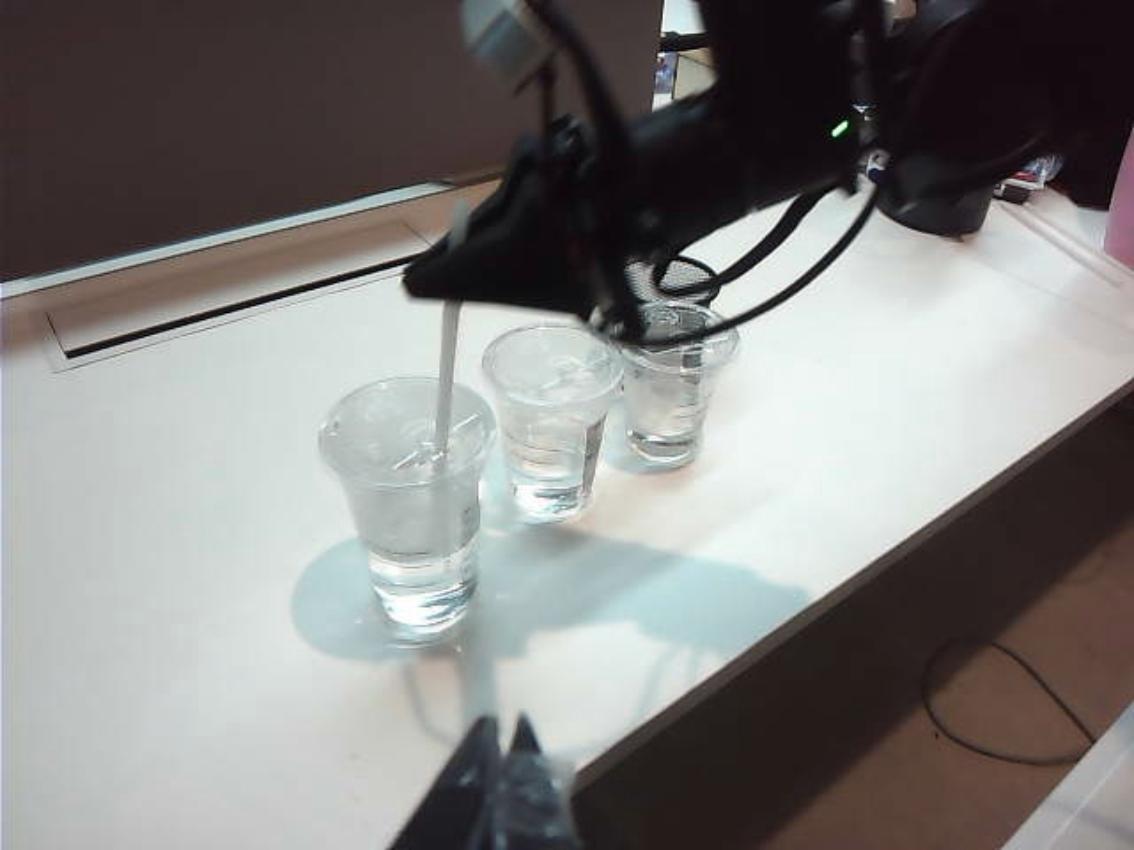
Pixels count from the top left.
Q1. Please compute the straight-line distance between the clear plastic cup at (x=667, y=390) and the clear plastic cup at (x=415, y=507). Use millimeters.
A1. About 232 mm

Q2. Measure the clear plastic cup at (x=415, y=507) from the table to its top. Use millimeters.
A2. About 151 mm

